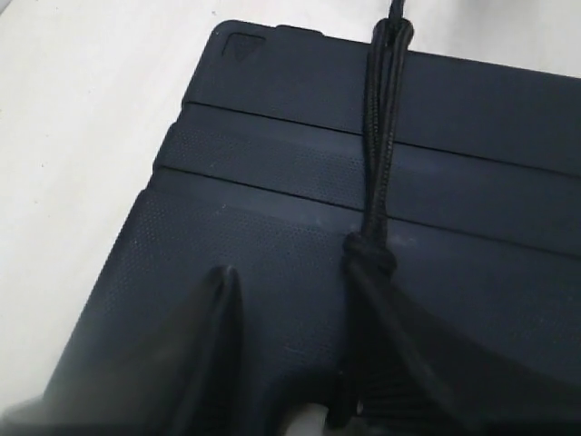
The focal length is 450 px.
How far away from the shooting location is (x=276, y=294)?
96mm

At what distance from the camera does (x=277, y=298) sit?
94 mm

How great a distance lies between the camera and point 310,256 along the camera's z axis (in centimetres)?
13.9

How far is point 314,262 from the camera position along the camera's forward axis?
138 mm

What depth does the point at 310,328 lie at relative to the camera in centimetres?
8.2
